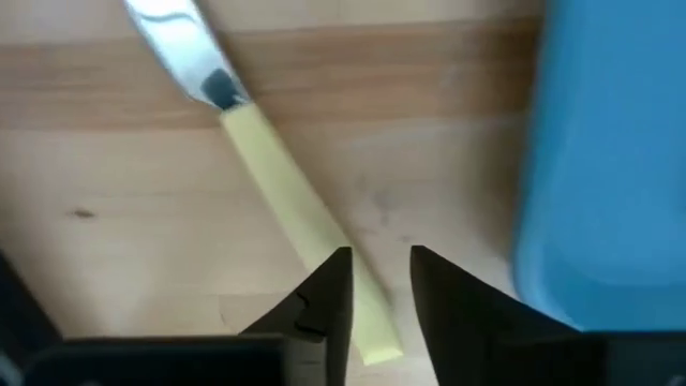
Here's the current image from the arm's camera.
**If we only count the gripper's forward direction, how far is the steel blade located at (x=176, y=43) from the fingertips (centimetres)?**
About 0.7 cm.

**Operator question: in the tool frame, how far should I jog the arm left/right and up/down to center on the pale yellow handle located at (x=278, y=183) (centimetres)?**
The gripper should go 3.2 cm to the left and 2.1 cm up.

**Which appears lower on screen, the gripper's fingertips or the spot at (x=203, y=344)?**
The spot at (x=203, y=344) is lower in the image.

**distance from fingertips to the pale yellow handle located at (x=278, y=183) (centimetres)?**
4.0 cm from the fingertips.

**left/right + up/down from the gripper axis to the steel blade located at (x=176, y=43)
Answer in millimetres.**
The sideways and vertical offset from the gripper's axis to the steel blade located at (x=176, y=43) is 57 mm to the left and 63 mm up.

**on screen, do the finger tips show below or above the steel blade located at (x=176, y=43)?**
The finger tips appear below the steel blade located at (x=176, y=43) in the photo.

